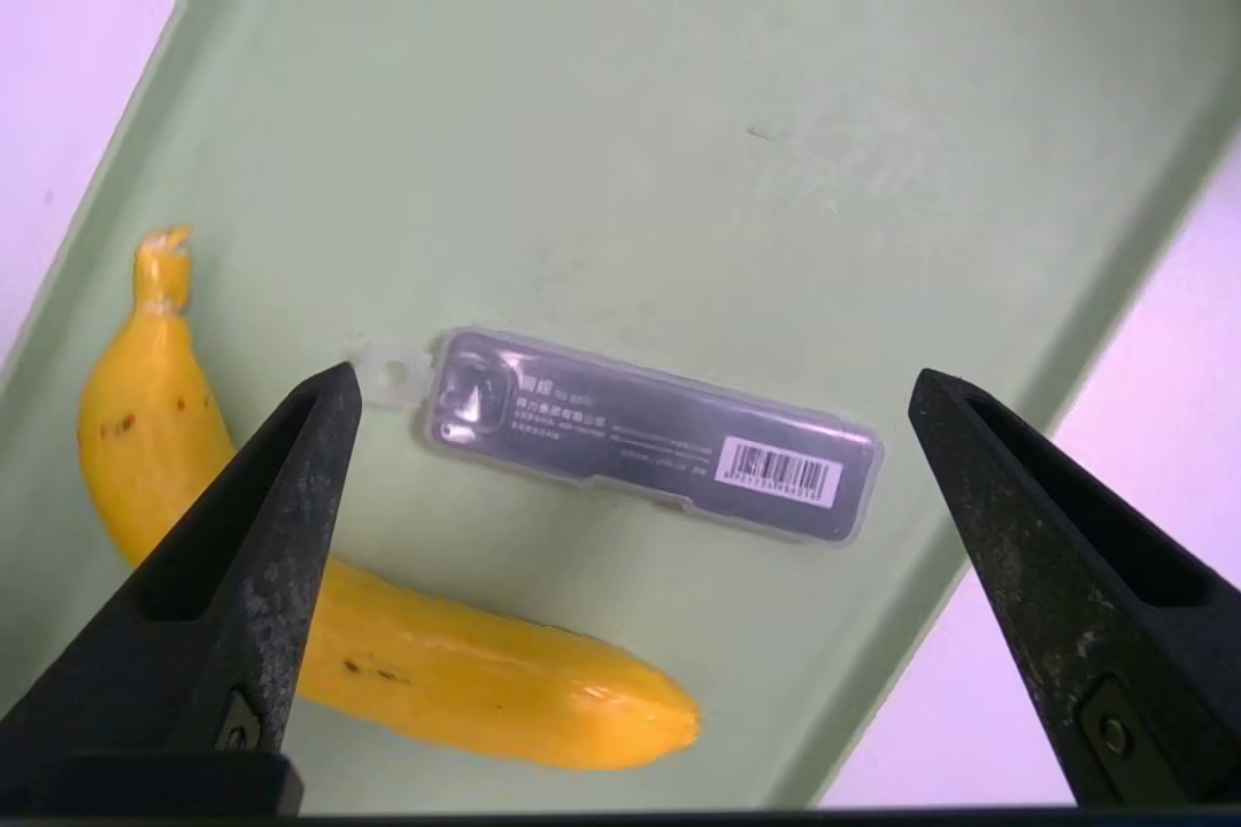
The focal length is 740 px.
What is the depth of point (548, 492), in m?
0.22
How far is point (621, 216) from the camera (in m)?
0.21
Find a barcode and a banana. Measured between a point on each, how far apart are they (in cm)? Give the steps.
Barcode: pixel (779, 472), depth ≈ 20.5 cm
Banana: pixel (503, 687), depth ≈ 19.2 cm
Offset across the image ≈ 9.3 cm
Depth offset = 20.5 - 19.2 = 1.3 cm
Straight-line distance = √(offset across the image² + depth offset²) = √(9.3² + 1.3²) = 9.4 cm
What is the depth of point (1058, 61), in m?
0.21
